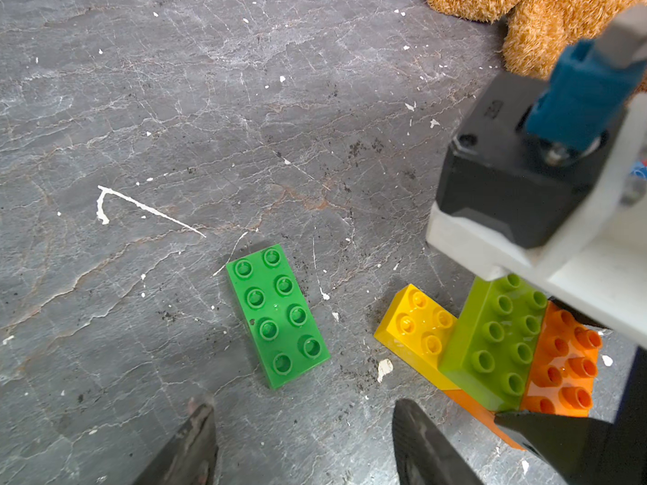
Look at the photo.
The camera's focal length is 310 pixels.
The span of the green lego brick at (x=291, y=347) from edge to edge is 3 cm.
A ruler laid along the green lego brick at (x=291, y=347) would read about 6 cm.
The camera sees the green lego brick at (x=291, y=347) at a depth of 15 cm.
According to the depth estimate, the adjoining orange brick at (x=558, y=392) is 15 cm from the camera.
